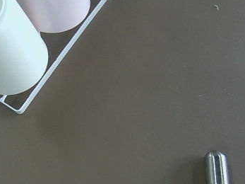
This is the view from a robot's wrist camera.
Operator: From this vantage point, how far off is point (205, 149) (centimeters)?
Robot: 40 cm
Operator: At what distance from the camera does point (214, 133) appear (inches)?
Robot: 16 in
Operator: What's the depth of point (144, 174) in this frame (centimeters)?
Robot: 38 cm
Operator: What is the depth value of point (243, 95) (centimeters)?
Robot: 42 cm
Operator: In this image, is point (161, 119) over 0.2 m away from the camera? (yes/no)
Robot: yes
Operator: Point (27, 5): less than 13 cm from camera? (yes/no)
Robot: no
